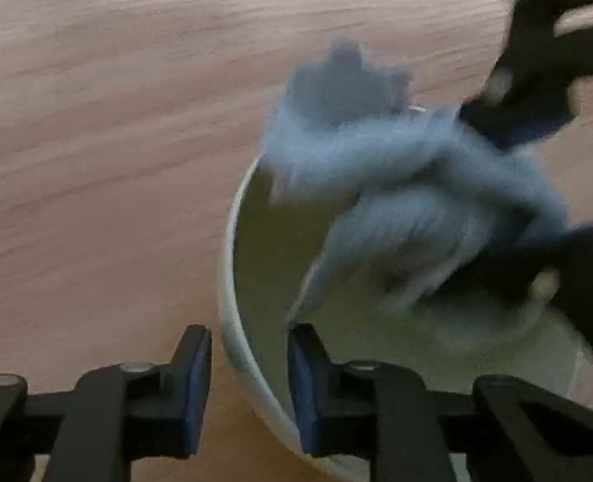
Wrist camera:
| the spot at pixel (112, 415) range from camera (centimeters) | 8.2 |
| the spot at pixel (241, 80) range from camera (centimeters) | 26.1 |
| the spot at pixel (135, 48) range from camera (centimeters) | 24.8 |
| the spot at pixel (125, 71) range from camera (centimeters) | 24.2 |
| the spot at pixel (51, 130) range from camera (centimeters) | 22.1 |
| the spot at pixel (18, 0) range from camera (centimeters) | 23.6 |
